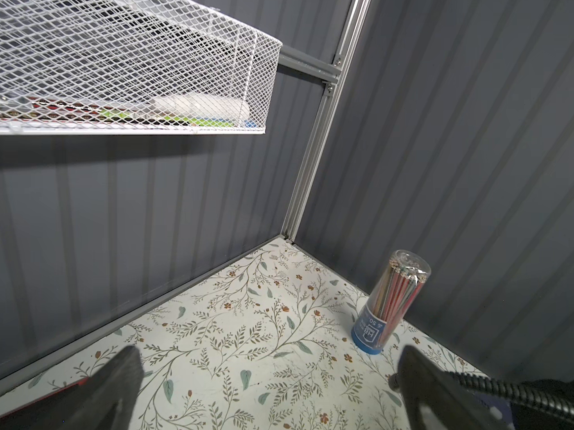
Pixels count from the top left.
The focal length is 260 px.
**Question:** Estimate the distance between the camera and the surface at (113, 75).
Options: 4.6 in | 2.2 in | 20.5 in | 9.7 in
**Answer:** 9.7 in

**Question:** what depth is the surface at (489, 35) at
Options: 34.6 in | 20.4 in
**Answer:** 20.4 in

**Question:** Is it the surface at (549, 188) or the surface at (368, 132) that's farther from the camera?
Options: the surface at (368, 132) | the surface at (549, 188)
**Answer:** the surface at (368, 132)

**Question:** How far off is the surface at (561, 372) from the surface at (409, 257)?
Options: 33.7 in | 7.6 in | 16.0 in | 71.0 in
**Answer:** 16.0 in

